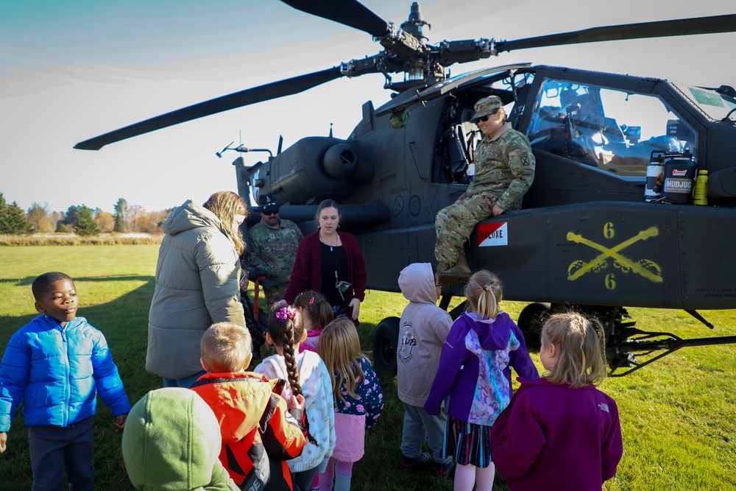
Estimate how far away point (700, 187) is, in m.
3.150
